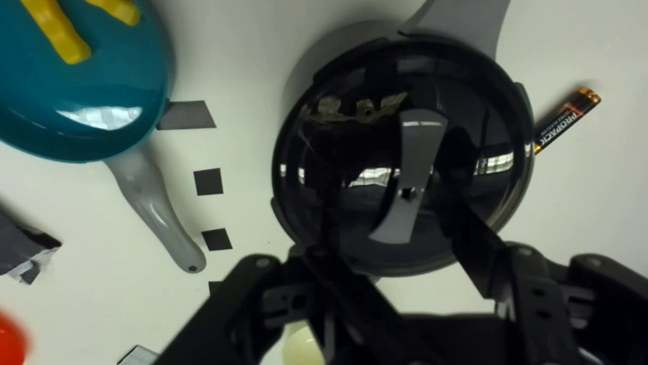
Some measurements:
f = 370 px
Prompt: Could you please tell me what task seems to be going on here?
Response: Handling a pot lid with a gripper.

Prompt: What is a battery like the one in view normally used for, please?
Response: It is normally used to power small electronic devices.

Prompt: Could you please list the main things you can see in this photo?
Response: I can see a black round lid with a grey handle, a teal pan with a grey handle and yellow items in it, a battery, some dark square patches on a white surface, and black gripper fingers.

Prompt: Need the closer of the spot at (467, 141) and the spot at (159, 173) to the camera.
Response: spot at (467, 141)

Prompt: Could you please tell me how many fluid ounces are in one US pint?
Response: There are 16 US fluid ounces in one US pint.

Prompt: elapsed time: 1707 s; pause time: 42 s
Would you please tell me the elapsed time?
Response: The elapsed time is 1707 s.

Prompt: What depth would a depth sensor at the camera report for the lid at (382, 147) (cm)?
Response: 14.7

